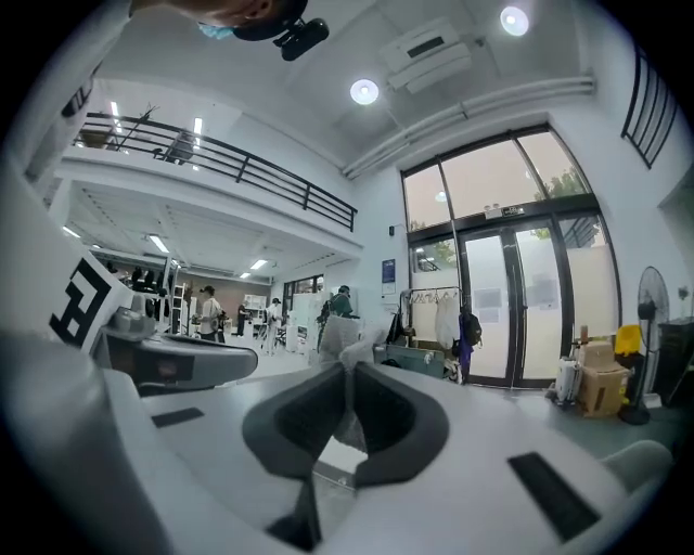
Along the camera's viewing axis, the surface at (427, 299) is 8.1 feet out.
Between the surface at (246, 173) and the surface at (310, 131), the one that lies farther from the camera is the surface at (310, 131).
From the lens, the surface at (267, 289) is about 19.2 feet away.
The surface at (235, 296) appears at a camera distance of 18.1 feet.
